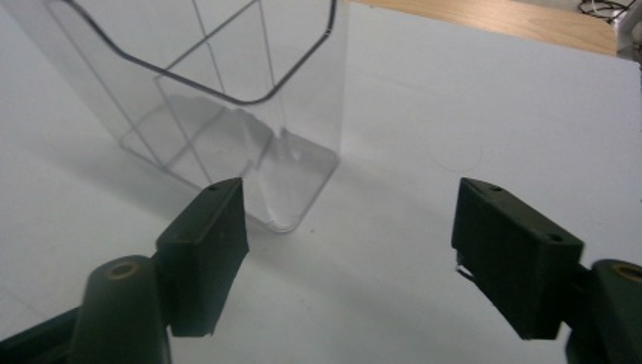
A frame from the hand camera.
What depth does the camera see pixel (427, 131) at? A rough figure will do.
That's 20 cm.
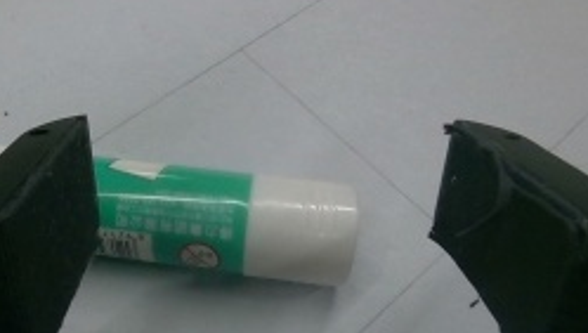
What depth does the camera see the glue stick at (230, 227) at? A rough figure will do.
That's 12 cm.
